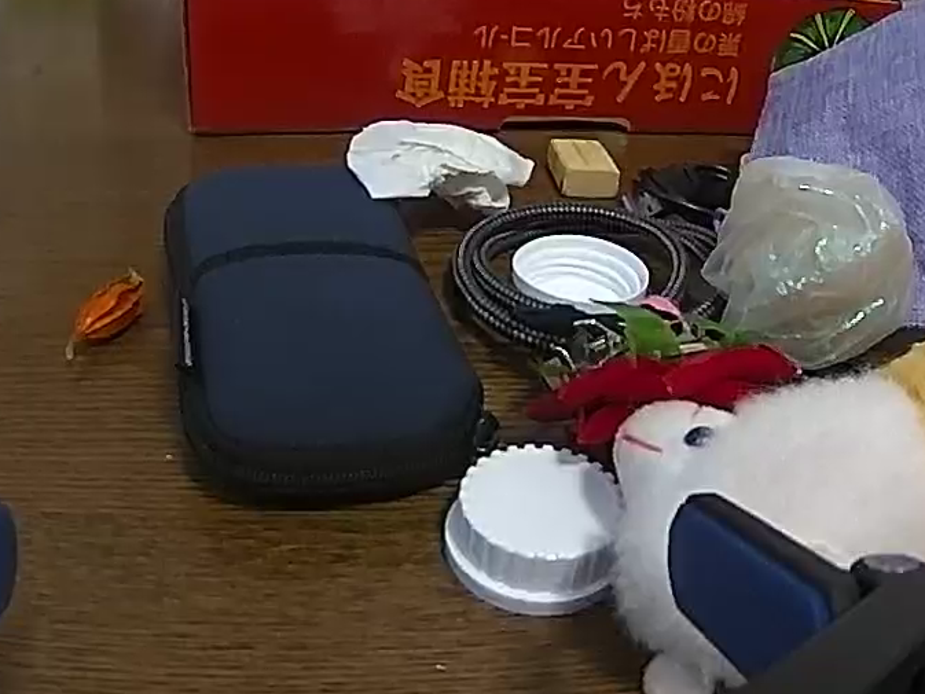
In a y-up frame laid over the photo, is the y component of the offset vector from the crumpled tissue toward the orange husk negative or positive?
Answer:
negative
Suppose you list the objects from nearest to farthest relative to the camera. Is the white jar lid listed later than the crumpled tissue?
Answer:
no
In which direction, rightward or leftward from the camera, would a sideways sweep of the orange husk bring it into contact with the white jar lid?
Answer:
rightward
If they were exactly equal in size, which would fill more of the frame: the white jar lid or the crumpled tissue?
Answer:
the white jar lid
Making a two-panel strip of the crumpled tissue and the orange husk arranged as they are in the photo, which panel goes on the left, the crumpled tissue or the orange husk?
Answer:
the orange husk
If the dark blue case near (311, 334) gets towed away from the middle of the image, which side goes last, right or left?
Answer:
right
